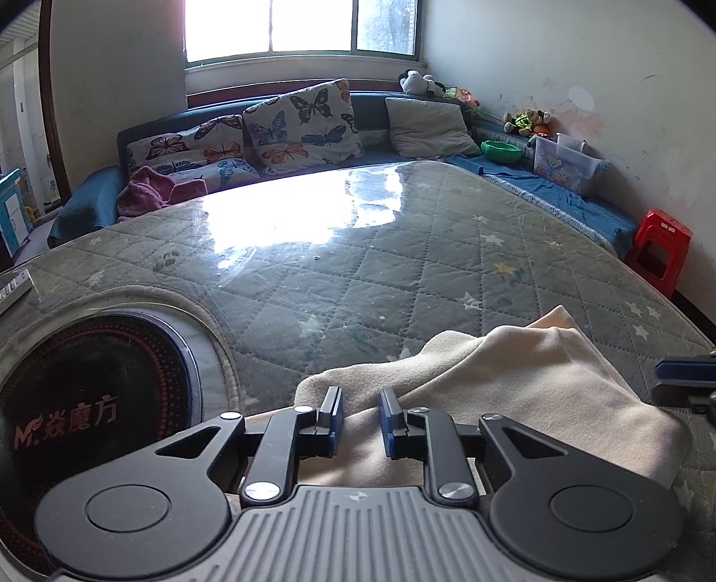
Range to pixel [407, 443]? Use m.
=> Looks like 0.10 metres.
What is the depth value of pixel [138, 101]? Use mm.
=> Its depth is about 1176 millimetres.
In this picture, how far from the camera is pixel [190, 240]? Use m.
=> It's roughly 0.33 metres from the lens.
